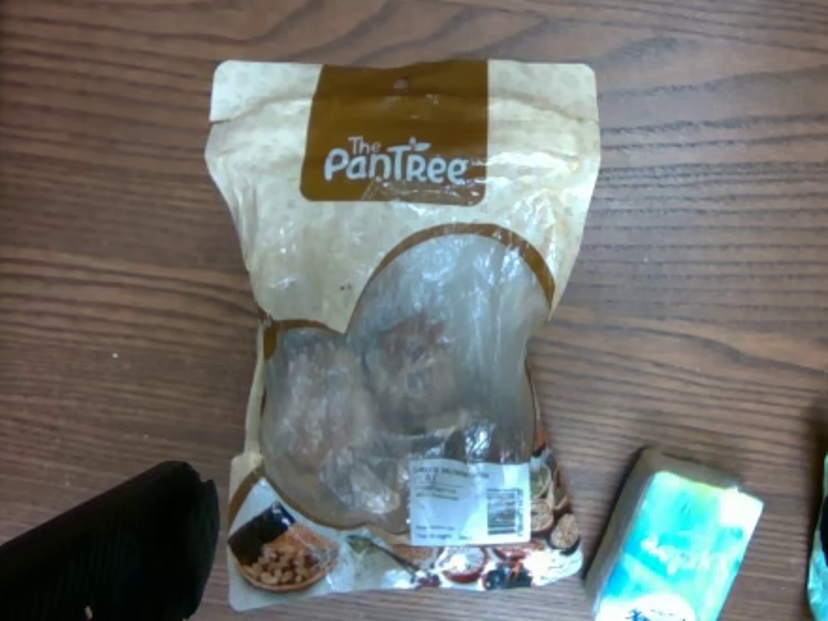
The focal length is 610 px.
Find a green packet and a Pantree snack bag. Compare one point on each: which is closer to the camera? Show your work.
Green packet: at (684, 516), depth ≈ 25.3 cm
Pantree snack bag: at (405, 175), depth ≈ 22.7 cm
Comparison: 22.7 < 25.3
Answer: Pantree snack bag
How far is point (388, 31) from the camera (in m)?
0.252
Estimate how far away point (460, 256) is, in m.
0.233
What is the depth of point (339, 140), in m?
0.229
